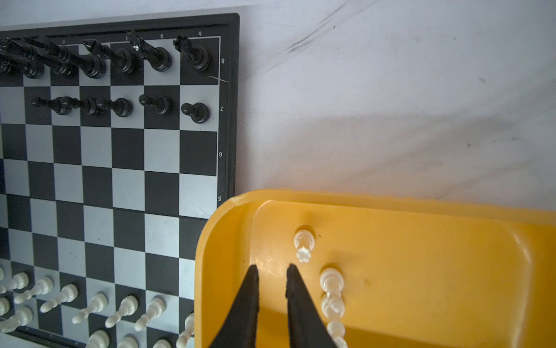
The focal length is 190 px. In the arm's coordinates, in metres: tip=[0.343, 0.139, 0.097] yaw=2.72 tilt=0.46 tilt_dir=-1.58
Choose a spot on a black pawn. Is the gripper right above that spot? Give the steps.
Black pawn: at (197, 110)
Going straight down, the gripper lands at: (286, 220)
Error right in the picture ≈ -0.067 m
Error up in the picture ≈ 0.088 m
Picture right, in the arm's axes = (cos(yaw), sin(yaw)) = (cos(2.72), sin(2.72)) = (-0.912, 0.409)
Picture up, in the arm's axes = (-sin(yaw), cos(yaw)) = (-0.409, -0.912)
Move = error right * picture right + error up * picture up = -0.067 * (-0.912, 0.409) + 0.088 * (-0.409, -0.912) = (0.025, -0.108) m
New position = tip + move = (0.343, 0.139) + (0.025, -0.108) = (0.368, 0.031) m
Length of the move = sqrt(0.025^2 + (-0.108)^2) = 0.111 m
Lined up (within 0.02 m)? 0.111 >= 0.02, so no
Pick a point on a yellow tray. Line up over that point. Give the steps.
Yellow tray: at (448, 270)
Going straight down, the gripper lands at: (286, 220)
Error right in the picture ≈ 0.128 m
Error up in the picture ≈ -0.030 m
Picture right, in the arm's axes = (cos(yaw), sin(yaw)) = (cos(2.72), sin(2.72)) = (-0.912, 0.409)
Picture up, in the arm's axes = (-sin(yaw), cos(yaw)) = (-0.409, -0.912)
Move = error right * picture right + error up * picture up = 0.128 * (-0.912, 0.409) + (-0.030) * (-0.409, -0.912) = (-0.104, 0.080) m
New position = tip + move = (0.343, 0.139) + (-0.104, 0.080) = (0.239, 0.219) m
Length of the move = sqrt((-0.104)^2 + 0.080^2) = 0.131 m
Already lined up (within 0.02 m)? 0.131 >= 0.02, so no
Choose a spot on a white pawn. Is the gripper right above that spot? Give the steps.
White pawn: at (157, 307)
Going straight down, the gripper lands at: (286, 220)
Error right in the picture ≈ -0.117 m
Error up in the picture ≈ -0.076 m
Picture right, in the arm's axes = (cos(yaw), sin(yaw)) = (cos(2.72), sin(2.72)) = (-0.912, 0.409)
Picture up, in the arm's axes = (-sin(yaw), cos(yaw)) = (-0.409, -0.912)
Move = error right * picture right + error up * picture up = -0.117 * (-0.912, 0.409) + (-0.076) * (-0.409, -0.912) = (0.138, 0.021) m
New position = tip + move = (0.343, 0.139) + (0.138, 0.021) = (0.481, 0.160) m
Length of the move = sqrt(0.138^2 + 0.021^2) = 0.140 m
Lined up (within 0.02 m)? 0.140 >= 0.02, so no
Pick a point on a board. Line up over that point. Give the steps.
Board: at (114, 187)
Going straight down, the gripper lands at: (286, 220)
Error right in the picture ≈ -0.163 m
Error up in the picture ≈ 0.026 m
Picture right, in the arm's axes = (cos(yaw), sin(yaw)) = (cos(2.72), sin(2.72)) = (-0.912, 0.409)
Picture up, in the arm's axes = (-sin(yaw), cos(yaw)) = (-0.409, -0.912)
Move = error right * picture right + error up * picture up = -0.163 * (-0.912, 0.409) + 0.026 * (-0.409, -0.912) = (0.138, -0.090) m
New position = tip + move = (0.343, 0.139) + (0.138, -0.090) = (0.481, 0.049) m
Length of the move = sqrt(0.138^2 + (-0.090)^2) = 0.165 m
Already lined up (within 0.02 m)? 0.165 >= 0.02, so no
